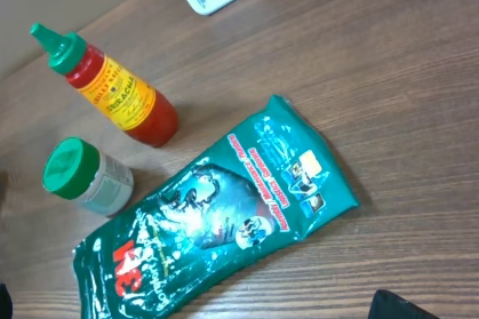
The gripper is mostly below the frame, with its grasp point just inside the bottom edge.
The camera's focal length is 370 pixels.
The separation between the fingertips and the green lid seen at column 72, row 165 measures 31.3 cm.
Along where the gripper points, the separation between its tips and the bottle seen at column 141, row 111 is 31.2 cm.
Ignoring sideways offset, the green pouch seen at column 257, row 193 is ahead of the fingertips along the gripper's axis by 21.3 cm.
